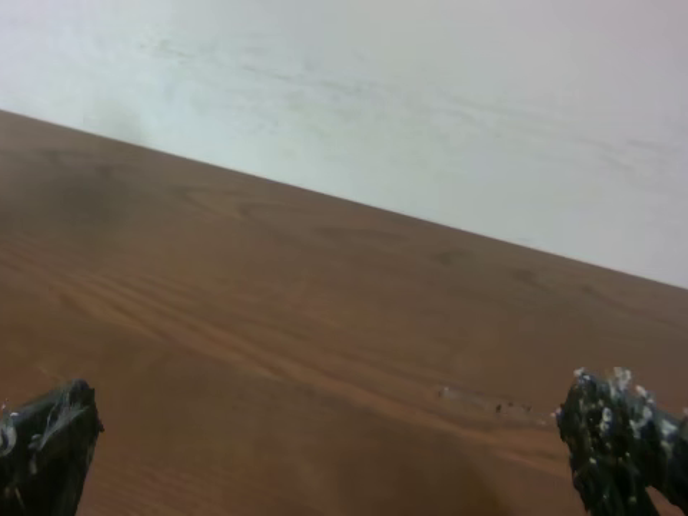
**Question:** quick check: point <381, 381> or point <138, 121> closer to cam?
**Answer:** Pretty sure it's point <381, 381>.

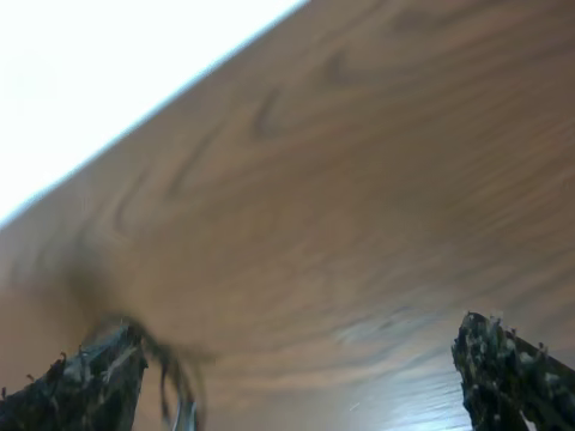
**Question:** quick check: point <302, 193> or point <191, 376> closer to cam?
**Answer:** Pretty sure it's point <302, 193>.

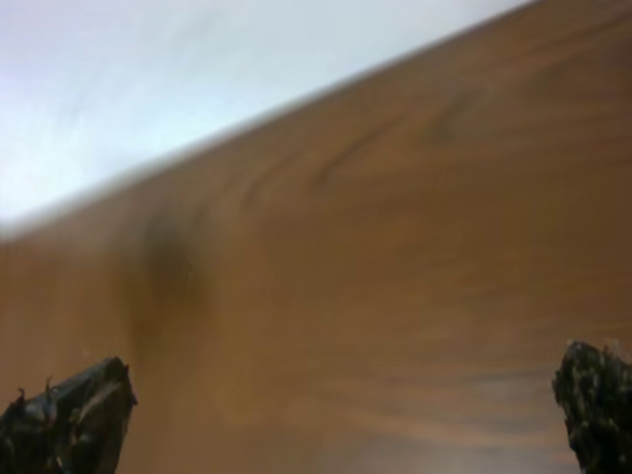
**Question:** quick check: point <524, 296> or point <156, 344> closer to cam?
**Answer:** Pretty sure it's point <524, 296>.

